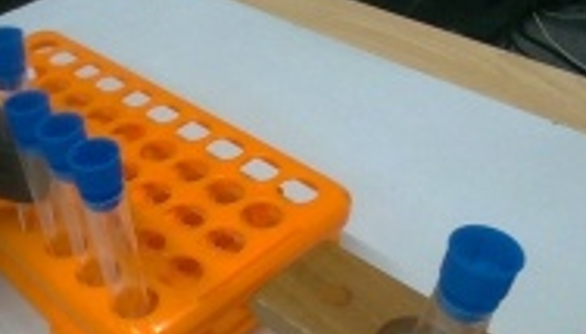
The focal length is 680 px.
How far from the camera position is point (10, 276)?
0.29m

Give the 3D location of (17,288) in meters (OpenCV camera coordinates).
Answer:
(-0.124, 0.054, 0.287)

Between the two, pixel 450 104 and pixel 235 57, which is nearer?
pixel 450 104

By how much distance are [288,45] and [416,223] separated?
0.20m

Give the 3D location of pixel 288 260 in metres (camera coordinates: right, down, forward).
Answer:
(-0.002, 0.037, 0.272)

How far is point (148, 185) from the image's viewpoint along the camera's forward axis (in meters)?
0.30

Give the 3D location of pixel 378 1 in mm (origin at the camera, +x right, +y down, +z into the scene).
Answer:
(187, -375, 1655)

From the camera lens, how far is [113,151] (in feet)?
0.67

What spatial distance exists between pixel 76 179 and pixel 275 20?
1.178 feet

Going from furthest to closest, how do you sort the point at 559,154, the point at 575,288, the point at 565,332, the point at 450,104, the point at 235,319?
the point at 450,104
the point at 559,154
the point at 575,288
the point at 565,332
the point at 235,319

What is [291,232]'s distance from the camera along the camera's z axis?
10.74 inches

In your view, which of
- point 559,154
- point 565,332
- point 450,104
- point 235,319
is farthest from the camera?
point 450,104

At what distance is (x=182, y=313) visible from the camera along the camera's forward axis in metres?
0.24

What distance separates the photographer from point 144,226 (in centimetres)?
27.4

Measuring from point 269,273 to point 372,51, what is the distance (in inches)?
12.12

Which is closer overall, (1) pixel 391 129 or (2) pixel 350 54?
(1) pixel 391 129

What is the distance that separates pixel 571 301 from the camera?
315 mm

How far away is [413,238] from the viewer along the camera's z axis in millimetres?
344

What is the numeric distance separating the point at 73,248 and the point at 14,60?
0.07m

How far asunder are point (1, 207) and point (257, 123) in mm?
182

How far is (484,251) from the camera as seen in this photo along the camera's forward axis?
159 millimetres

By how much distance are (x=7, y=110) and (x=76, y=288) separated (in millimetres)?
71
